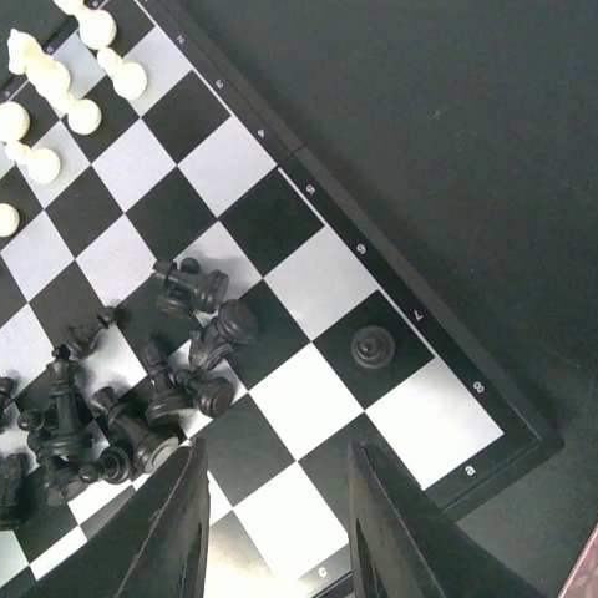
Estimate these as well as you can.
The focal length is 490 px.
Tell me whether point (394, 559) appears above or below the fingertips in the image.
Below.

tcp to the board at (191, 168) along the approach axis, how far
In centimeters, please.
Approximately 13.9 centimeters.

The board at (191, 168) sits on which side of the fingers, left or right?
Left.

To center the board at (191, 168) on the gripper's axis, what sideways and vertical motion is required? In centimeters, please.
3.6 centimeters left and 3.1 centimeters up.

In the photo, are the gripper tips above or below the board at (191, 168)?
Below.

